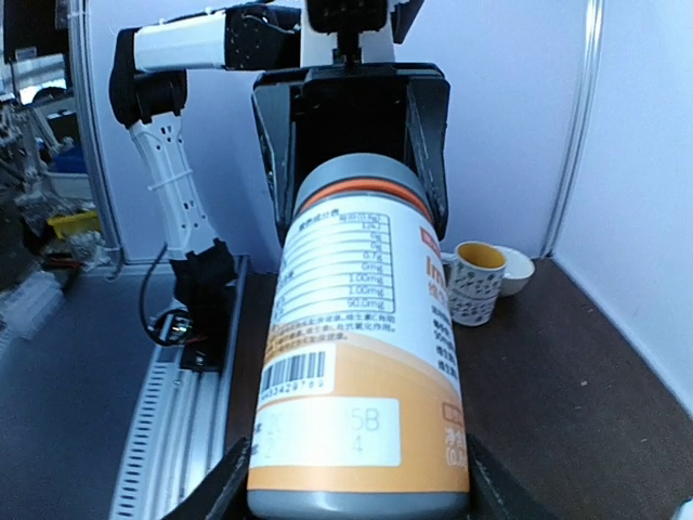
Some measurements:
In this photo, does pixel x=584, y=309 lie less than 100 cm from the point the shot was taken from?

yes

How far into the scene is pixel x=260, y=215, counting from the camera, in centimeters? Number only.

71.4

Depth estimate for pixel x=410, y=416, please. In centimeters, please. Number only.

6.8

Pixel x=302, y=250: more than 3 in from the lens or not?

yes

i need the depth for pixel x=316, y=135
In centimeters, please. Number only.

18.4

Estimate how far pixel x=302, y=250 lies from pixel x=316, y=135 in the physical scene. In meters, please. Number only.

0.104

